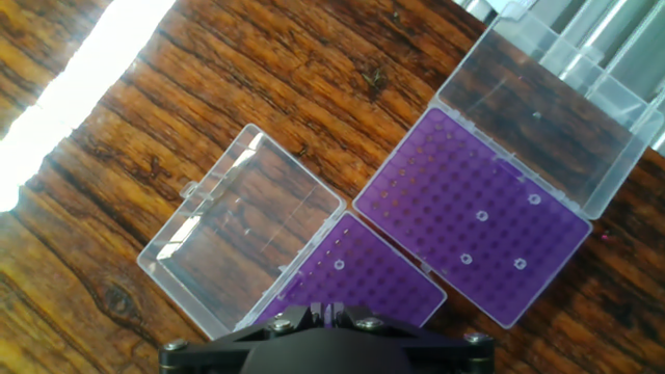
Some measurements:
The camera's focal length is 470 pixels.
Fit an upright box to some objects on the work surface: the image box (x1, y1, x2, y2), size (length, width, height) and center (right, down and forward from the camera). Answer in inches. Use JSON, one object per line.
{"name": "clear plastic tray", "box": [138, 125, 446, 339], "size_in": [6.7, 5.1, 1.7], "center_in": [-1.4, 2.3, 12.6]}

